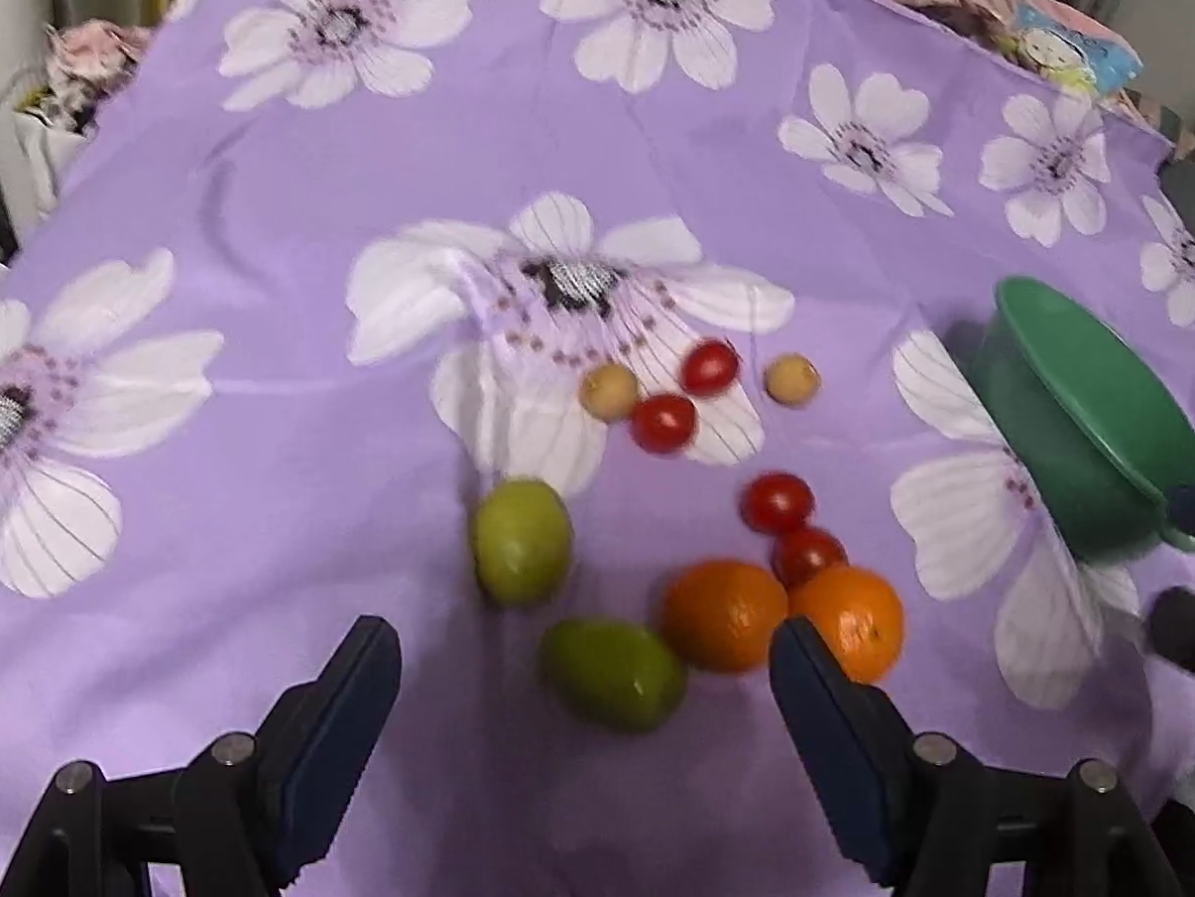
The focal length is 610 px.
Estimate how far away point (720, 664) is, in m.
0.18
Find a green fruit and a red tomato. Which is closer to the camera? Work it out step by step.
Green fruit: pixel (611, 672), depth ~ 17.0 cm
Red tomato: pixel (776, 502), depth ~ 23.4 cm
Depths: 17.0 < 23.4
Closer to the camera: green fruit
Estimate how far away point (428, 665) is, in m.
0.16
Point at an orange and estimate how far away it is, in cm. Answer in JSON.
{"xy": [859, 614], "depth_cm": 18.3}
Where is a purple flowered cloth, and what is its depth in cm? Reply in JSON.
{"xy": [434, 153], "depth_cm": 39.7}
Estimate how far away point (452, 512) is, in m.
0.19
